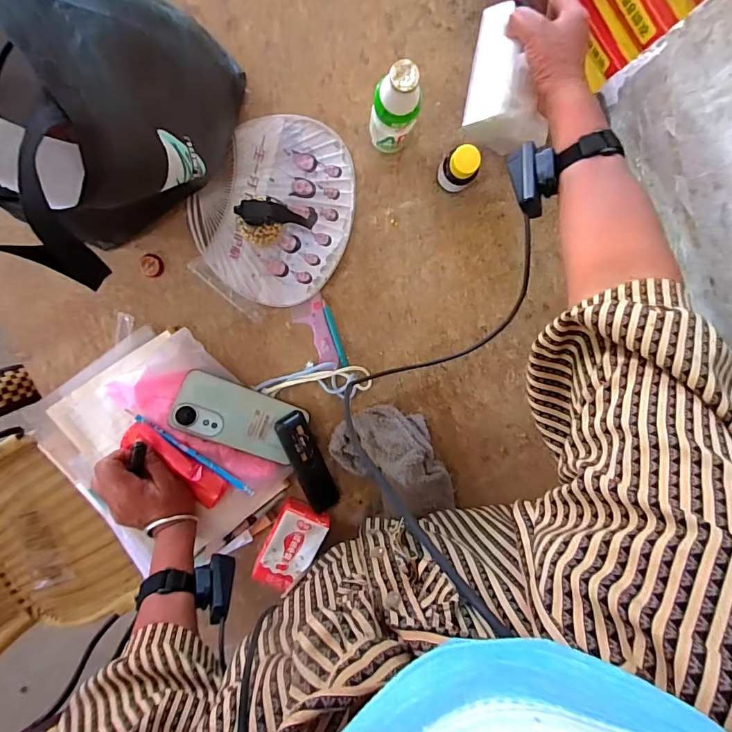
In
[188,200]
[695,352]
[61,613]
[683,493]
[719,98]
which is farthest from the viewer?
[61,613]

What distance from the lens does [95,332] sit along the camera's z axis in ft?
1.86

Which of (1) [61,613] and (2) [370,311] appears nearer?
(2) [370,311]

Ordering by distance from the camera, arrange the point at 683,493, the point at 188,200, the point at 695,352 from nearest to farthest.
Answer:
the point at 683,493, the point at 695,352, the point at 188,200

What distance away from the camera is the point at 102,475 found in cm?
52.7

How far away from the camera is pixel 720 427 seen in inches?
10.69

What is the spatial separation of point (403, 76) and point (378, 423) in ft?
1.24

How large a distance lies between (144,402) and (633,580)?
20.04 inches

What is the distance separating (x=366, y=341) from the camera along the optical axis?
0.59 meters

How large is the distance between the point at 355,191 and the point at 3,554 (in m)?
1.01

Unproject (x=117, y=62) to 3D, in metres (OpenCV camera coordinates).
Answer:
(-0.172, -0.210, 0.307)

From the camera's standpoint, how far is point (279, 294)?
1.863 ft

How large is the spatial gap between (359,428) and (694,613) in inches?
15.11

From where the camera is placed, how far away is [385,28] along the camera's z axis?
1.768 ft

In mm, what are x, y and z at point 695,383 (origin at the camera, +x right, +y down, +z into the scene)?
(205, 11, 276)

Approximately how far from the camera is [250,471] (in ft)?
1.85

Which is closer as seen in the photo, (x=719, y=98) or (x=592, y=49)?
(x=719, y=98)

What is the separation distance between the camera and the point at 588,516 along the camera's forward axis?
0.27 meters

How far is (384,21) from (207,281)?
1.255 ft

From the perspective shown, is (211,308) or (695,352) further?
(211,308)

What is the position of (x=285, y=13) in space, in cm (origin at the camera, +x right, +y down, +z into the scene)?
(-9.6, -42.1, 53.1)

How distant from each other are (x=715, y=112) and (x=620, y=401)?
1.153 ft

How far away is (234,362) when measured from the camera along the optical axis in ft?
1.92
